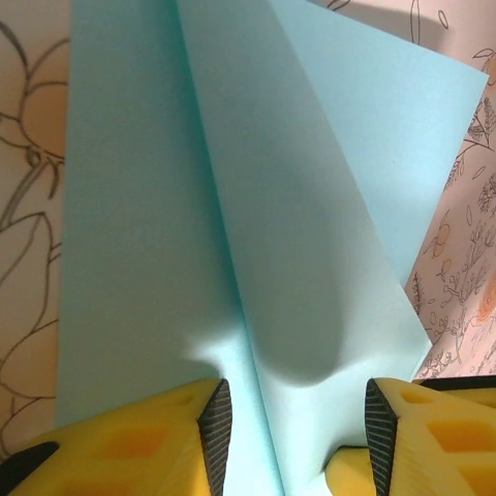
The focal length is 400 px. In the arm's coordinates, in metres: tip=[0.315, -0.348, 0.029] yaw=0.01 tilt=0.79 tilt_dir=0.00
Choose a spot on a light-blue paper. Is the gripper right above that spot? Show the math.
Light-blue paper: pixel (326, 124)
Where the gripper would land: (269, 375)
Offset right in the picture ≈ 0.019 m
Offset up in the picture ≈ 0.058 m
Picture right, in the arm's axes = (cos(yaw), sin(yaw)) = (cos(0.01), sin(0.01)) = (1.000, 0.010)
Picture up, in the arm's axes = (-sin(yaw), cos(yaw)) = (-0.010, 1.000)
Move = offset right × picture right + offset up × picture up = 0.019 × (1.000, 0.010) + 0.058 × (-0.010, 1.000) = (0.018, 0.058) m
Goal = tip + move = (0.315, -0.348) + (0.018, 0.058) = (0.333, -0.290) m
Length of the move = √(0.018² + 0.058²) = 0.061 m
Lined up (within 0.02 m)? 0.061 ≥ 0.02, so no
